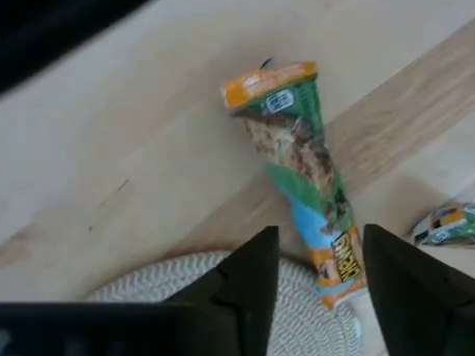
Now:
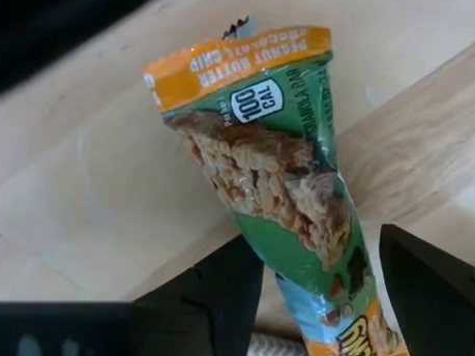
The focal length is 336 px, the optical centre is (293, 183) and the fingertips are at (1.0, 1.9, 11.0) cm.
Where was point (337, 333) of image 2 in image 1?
[332, 240]
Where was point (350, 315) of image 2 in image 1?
[338, 229]
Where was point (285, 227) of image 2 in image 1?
[297, 172]
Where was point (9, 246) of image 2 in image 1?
[132, 188]
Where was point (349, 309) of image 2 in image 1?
[338, 225]
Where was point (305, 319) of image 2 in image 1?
[310, 234]
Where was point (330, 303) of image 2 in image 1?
[326, 220]
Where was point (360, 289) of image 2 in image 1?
[344, 214]
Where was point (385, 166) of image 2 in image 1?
[359, 140]
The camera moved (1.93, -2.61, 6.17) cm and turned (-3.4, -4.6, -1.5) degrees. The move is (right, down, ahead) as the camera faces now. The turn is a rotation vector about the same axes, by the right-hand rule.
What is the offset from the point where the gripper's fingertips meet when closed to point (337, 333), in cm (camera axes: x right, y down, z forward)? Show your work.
Match in image 1: (332, 240)
Lens distortion: small
Corrected for the turn = (332, 240) rotated by (3.4, 4.6, 1.5) degrees = (358, 222)
Parallax in y = 222 − 333 = -111 px
Pixels from centre = 222 − 183 = 39 px
Depth = (focal length × move down − pixels from centre × move ahead) ÷ parallax = (336 × (-2.61) − 39 × 6.17) ÷ (-111) = (-876.96 − 240.63) ÷ (-111) = -1117.59 ÷ (-111) = 10.1 cm
Right of the camera = (x − centre x) × depth ÷ focal length = (337 − 293) × 10.1 ÷ 336 = 1.3 cm
Down from the camera = (y − centre y) × depth ÷ focal length = (333 − 183) × 10.1 ÷ 336 = 4.5 cm
Offset = (right, down, depth) − fingertips = (1.3, 4.5, 10.1) − (1.0, 1.9, 11.0) = (0.3, 2.6, -0.9) cm
Is that point where the fingertips would close? no
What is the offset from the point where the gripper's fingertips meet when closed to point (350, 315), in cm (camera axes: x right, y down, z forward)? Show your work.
Match in image 1: (338, 229)
Lens distortion: small
Corrected for the turn = (338, 229) rotated by (3.4, 4.6, 1.5) degrees = (364, 211)
Parallax in y = 211 − 315 = -104 px
Pixels from centre = 211 − 183 = 28 px
Depth = (focal length × move down − pixels from centre × move ahead) ÷ parallax = (336 × (-2.61) − 28 × 6.17) ÷ (-104) = (-876.96 − 172.76) ÷ (-104) = -1049.72 ÷ (-104) = 10.1 cm
Right of the camera = (x − centre x) × depth ÷ focal length = (350 − 293) × 10.1 ÷ 336 = 1.7 cm
Down from the camera = (y − centre y) × depth ÷ focal length = (315 − 183) × 10.1 ÷ 336 = 4.0 cm
Offset = (right, down, depth) − fingertips = (1.7, 4.0, 10.1) − (1.0, 1.9, 11.0) = (0.7, 2.1, -0.9) cm
Is that point where the fingertips would close? maybe
